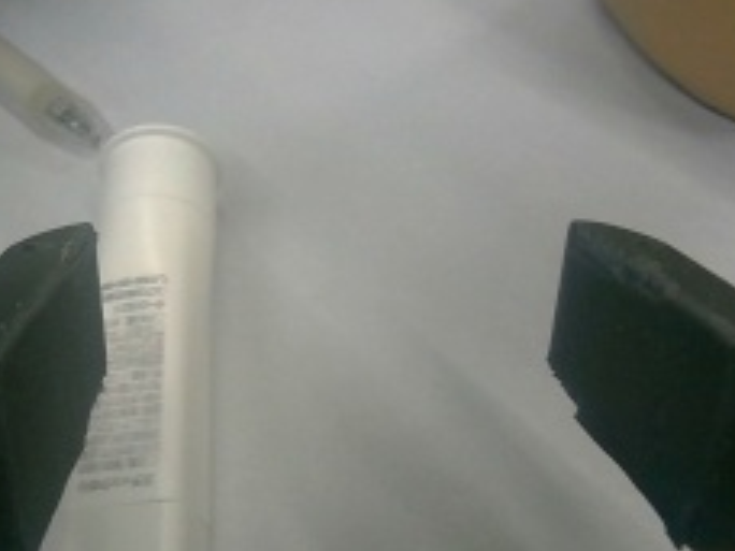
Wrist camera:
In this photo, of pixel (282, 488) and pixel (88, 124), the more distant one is pixel (88, 124).
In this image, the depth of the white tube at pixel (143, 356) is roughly 4.5 inches.
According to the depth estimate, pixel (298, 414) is 5.0 inches from the camera.
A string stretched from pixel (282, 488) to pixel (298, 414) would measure 0.5 inches.
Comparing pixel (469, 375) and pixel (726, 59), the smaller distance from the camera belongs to pixel (469, 375).
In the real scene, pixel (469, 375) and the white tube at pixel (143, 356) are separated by 2.3 inches, point to point.
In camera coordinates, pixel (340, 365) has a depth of 5.3 inches.
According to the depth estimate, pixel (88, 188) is 6.4 inches from the camera.
